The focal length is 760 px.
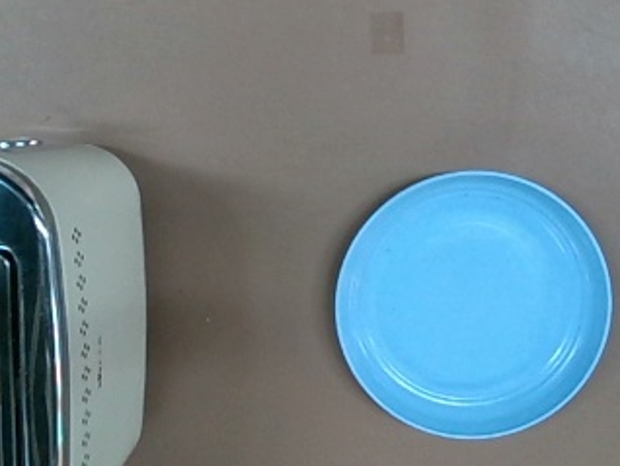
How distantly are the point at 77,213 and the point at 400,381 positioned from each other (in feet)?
0.90

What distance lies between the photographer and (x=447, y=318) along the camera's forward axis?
56.4 cm

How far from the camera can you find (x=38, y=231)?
0.39m

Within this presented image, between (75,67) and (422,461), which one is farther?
(422,461)

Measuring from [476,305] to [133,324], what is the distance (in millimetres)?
248

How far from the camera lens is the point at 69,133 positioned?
22.02 inches

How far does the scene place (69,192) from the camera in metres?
0.42

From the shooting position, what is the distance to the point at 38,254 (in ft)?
1.27

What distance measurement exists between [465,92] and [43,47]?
1.012 ft

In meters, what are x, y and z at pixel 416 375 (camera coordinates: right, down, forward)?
(0.080, 0.107, 0.570)

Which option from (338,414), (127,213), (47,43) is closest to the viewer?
(127,213)

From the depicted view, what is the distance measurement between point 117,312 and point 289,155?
167 millimetres

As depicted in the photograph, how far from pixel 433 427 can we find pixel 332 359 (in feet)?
0.30

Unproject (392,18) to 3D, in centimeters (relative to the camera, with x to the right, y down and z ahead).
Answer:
(6.0, -15.4, 53.7)

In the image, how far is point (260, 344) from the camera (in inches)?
22.79

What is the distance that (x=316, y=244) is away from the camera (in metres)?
0.56

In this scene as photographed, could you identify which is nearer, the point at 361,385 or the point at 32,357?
the point at 32,357

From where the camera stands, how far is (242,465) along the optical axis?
595 millimetres

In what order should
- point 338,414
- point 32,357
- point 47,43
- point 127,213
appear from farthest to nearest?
point 338,414
point 47,43
point 127,213
point 32,357

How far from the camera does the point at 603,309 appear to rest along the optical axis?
0.55 m

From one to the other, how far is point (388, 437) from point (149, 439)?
18.6cm

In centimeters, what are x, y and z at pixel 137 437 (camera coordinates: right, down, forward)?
(-12.6, 15.0, 56.0)
